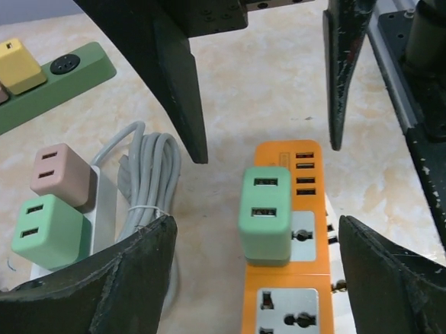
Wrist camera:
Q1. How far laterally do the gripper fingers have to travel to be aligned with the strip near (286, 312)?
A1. Right by 1.6 centimetres

